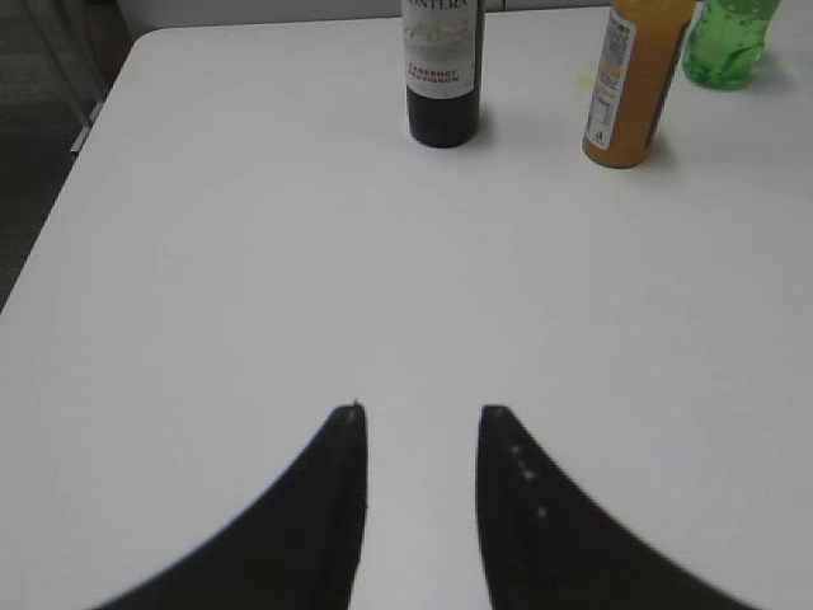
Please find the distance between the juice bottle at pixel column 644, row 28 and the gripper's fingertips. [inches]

Around 15.0 inches.

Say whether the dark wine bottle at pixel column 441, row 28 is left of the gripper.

Nope.

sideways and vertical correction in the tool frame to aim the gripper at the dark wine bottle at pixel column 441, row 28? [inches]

0.7 inches right, 3.5 inches up.

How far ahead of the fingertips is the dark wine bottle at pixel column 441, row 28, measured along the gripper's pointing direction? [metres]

Around 0.368 metres.

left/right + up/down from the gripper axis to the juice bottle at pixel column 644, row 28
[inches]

5.8 inches right, 3.4 inches up.

